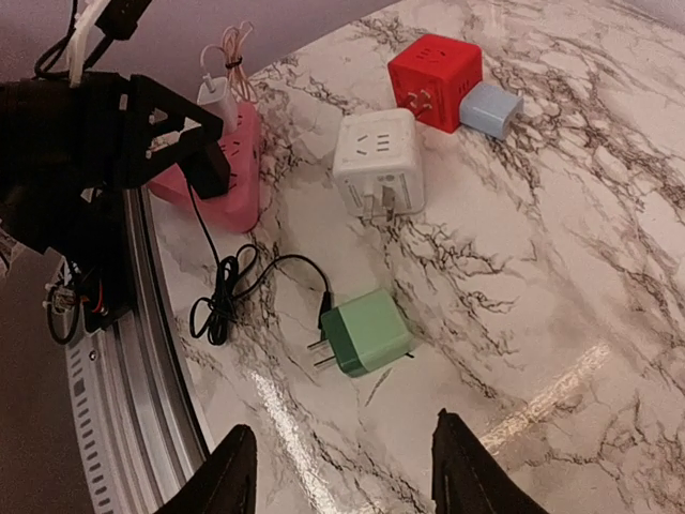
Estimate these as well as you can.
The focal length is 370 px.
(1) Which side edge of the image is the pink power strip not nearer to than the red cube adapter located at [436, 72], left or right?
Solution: right
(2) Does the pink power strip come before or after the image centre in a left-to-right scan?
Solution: before
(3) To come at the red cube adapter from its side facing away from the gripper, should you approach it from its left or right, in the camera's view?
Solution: right
